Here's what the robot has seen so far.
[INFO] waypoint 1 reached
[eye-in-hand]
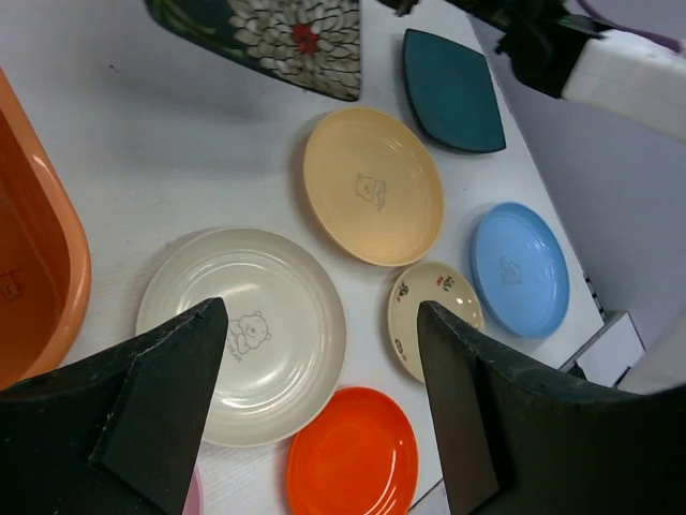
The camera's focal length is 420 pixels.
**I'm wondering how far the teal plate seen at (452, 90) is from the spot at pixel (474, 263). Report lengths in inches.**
10.4 inches

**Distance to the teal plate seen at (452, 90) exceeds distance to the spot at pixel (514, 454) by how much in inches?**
21.9 inches

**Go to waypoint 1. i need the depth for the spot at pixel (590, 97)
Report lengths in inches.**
14.5 inches

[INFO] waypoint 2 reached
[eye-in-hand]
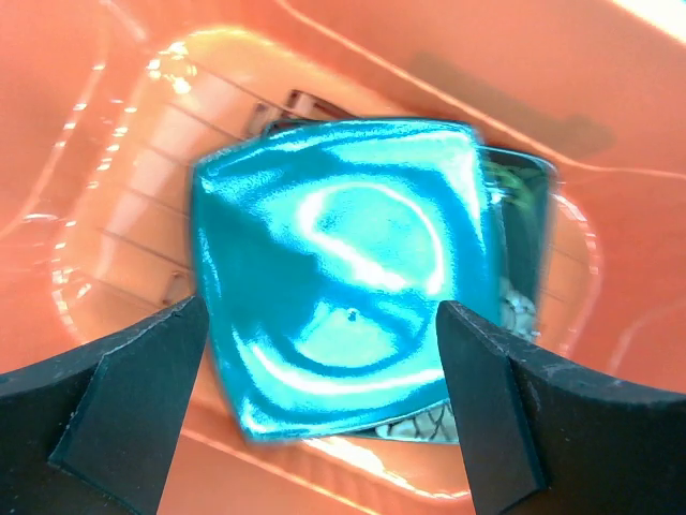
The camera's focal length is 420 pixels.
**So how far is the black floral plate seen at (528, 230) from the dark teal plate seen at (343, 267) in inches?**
5.3 inches

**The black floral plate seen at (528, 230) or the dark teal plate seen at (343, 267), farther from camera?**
The black floral plate

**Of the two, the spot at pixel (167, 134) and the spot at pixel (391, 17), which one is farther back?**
The spot at pixel (167, 134)

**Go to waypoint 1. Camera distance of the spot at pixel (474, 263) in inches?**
22.1 inches

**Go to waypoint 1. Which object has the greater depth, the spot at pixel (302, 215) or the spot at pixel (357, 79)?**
The spot at pixel (302, 215)

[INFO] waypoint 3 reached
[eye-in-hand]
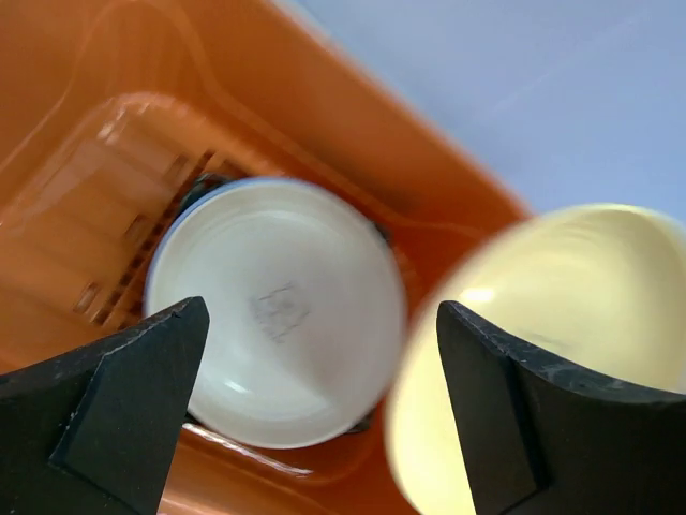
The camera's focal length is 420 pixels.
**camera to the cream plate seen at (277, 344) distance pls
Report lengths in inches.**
12.4 inches

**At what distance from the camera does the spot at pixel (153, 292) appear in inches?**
10.5 inches

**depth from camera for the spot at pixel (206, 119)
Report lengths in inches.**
14.5 inches

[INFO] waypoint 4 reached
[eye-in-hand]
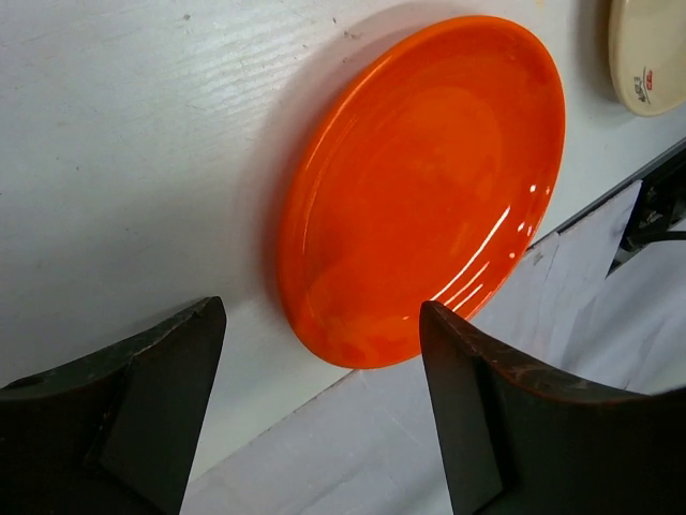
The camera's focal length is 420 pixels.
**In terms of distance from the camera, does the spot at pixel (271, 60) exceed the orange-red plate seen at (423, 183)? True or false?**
False

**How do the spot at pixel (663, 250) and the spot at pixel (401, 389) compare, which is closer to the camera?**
The spot at pixel (401, 389)

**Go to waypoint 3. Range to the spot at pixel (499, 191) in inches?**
12.6 inches

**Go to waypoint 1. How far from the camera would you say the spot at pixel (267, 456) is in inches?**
15.3 inches

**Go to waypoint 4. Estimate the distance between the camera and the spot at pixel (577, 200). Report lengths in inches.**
10.6 inches

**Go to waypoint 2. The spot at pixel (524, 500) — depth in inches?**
3.2 inches

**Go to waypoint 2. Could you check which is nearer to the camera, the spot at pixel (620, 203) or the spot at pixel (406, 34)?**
The spot at pixel (406, 34)

